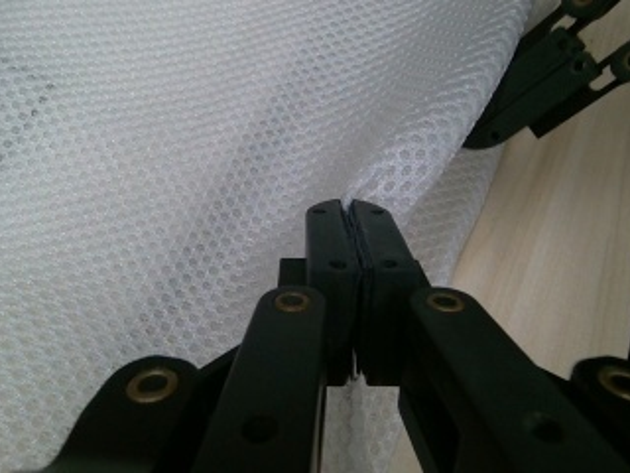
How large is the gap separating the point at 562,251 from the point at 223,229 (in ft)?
0.401

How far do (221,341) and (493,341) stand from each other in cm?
8.1

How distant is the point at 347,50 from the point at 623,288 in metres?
0.134

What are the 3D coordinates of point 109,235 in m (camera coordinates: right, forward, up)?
(-0.066, 0.138, 0.000)

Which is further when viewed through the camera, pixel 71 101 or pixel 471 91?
pixel 71 101

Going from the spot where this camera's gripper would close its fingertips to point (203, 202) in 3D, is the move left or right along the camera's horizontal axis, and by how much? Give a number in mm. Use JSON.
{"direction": "left", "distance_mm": 47}

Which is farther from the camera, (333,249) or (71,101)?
(71,101)

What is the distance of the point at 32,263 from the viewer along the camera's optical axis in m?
0.133

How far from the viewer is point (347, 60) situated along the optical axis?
0.512 feet

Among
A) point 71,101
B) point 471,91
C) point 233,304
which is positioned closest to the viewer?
point 471,91

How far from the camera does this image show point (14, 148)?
143 millimetres

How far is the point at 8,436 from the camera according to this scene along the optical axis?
0.116 metres

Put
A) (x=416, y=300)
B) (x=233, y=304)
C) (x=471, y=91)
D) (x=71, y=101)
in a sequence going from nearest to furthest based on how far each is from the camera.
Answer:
(x=416, y=300)
(x=471, y=91)
(x=233, y=304)
(x=71, y=101)

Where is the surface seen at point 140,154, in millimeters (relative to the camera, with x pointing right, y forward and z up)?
(-60, 148, 28)

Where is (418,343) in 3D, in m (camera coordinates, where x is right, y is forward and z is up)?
(0.017, 0.069, -0.017)

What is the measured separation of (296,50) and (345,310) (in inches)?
4.70

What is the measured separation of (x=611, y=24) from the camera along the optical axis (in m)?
0.197

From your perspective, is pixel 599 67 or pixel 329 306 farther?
pixel 599 67

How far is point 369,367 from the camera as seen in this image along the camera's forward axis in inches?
3.18

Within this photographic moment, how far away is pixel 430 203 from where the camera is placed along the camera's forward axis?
133mm

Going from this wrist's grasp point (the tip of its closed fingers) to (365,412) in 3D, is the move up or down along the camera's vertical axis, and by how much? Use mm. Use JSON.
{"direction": "down", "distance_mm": 35}

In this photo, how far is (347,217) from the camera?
0.100 m

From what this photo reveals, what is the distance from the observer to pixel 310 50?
16.3 cm

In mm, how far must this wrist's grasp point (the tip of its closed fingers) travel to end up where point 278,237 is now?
31

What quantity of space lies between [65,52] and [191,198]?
2.99 inches

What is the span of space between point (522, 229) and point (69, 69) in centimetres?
17.6

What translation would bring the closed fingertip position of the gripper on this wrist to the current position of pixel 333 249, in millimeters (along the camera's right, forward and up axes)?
(-6, -24, -1)
